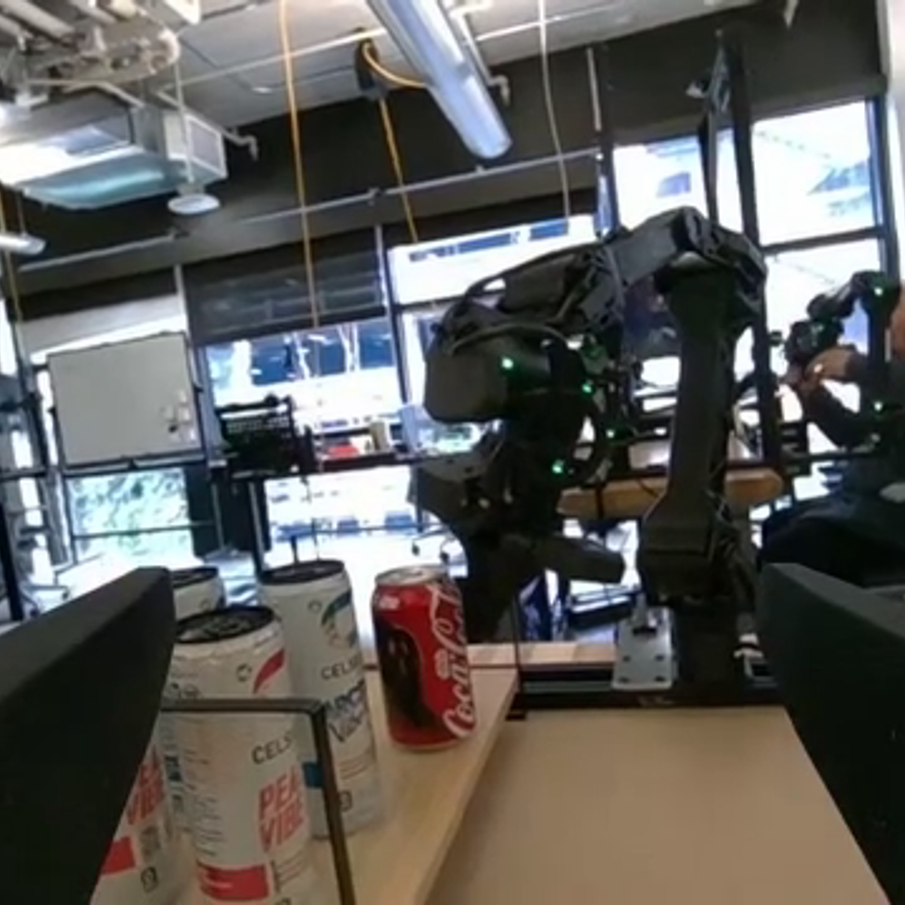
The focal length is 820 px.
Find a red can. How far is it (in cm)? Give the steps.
Location: (418, 614)
Opposite edges: (410, 566), (436, 748)
Apparent size = sqrt((436 - 410)**2 + (748 - 566)**2) = 184 px
True size ~ 12.8 cm
Distance from the camera = focal length * true size / apparent size = 820 * 12.8 / 184 = 57.0 cm
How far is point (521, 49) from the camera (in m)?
4.546
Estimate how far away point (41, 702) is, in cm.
7.5
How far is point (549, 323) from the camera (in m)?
0.551
